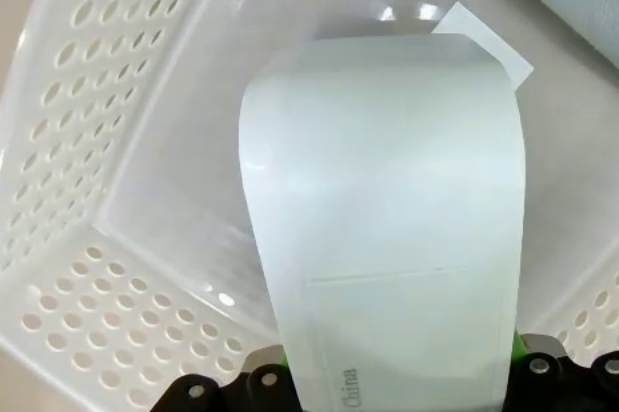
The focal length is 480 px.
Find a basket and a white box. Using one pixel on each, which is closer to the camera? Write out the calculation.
Basket: pixel (83, 106), depth ≈ 13.6 cm
White box: pixel (383, 239), depth ≈ 7.6 cm
Comparison: 7.6 < 13.6
Closer: white box
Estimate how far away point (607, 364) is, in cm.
9.5
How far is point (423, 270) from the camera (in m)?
0.08
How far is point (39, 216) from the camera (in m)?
0.14
